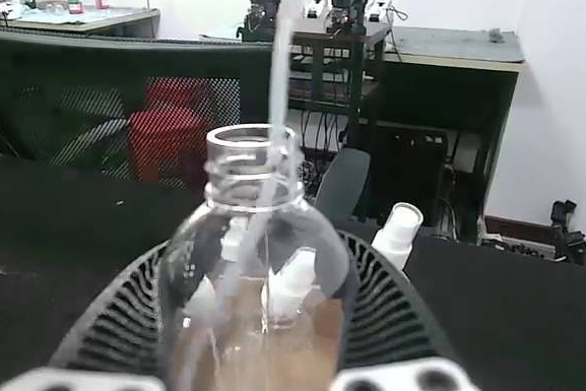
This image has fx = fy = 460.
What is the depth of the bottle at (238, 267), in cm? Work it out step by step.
Physical size ≈ 4.6 cm
Opposite edges: (159, 267), (354, 267)
Size in the image = 354 − 159 = 195 px
Distance = focal length × physical size ÷ size in the image = 460 × 4.6 ÷ 195 = 10.9 cm
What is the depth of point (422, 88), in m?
1.915
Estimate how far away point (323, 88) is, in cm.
151.7
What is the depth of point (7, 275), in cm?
42.7
